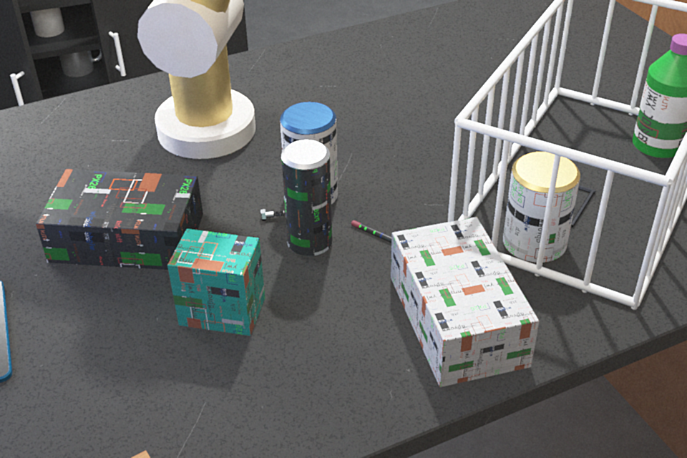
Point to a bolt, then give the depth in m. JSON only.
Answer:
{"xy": [270, 214], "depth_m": 1.108}

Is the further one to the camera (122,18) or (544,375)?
(122,18)

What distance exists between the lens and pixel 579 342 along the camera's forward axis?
95.3 cm

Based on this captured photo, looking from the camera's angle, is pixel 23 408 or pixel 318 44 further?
pixel 318 44

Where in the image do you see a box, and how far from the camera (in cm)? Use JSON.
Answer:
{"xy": [462, 301], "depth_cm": 90.5}

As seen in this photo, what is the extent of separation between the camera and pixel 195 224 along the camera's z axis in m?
1.085

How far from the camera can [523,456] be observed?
177.5 cm

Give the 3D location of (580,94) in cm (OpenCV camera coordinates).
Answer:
(33.9, -19.3, 130.3)

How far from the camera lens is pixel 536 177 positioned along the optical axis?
0.990 m

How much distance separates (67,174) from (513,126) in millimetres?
556

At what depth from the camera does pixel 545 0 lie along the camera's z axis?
5.095 feet

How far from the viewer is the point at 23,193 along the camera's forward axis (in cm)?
116.1

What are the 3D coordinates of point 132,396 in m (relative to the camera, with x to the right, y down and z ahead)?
(-0.211, 0.167, 0.906)

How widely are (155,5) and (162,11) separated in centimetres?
1.1

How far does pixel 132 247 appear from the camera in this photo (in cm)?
102.9

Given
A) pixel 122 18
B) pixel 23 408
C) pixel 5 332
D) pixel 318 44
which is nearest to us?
pixel 23 408

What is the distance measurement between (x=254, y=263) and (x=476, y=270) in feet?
0.755

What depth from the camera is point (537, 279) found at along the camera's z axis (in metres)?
1.027

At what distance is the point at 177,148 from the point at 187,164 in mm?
26
